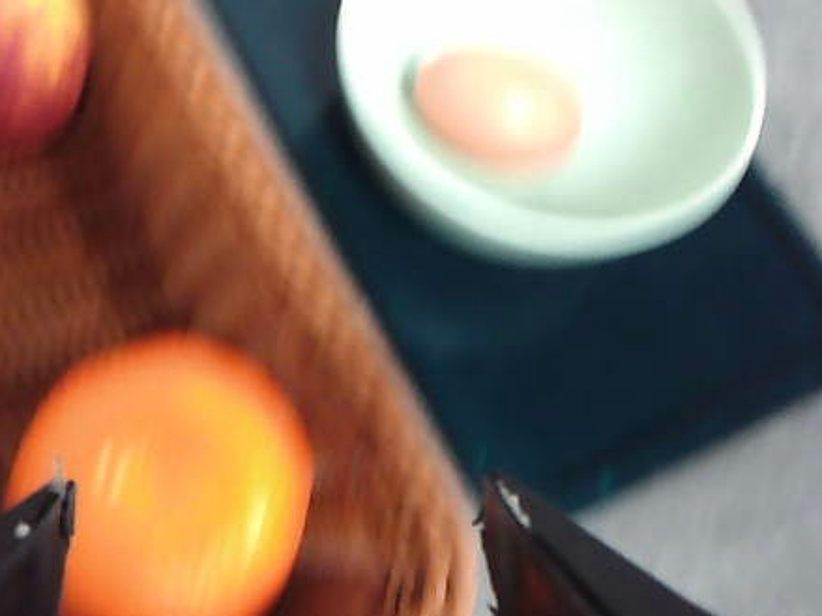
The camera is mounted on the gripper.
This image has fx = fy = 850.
* **the blurred egg - width:** 6.4 cm.
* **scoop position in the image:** No scoop in view.
* **basket position in the image:** (x=208, y=206)
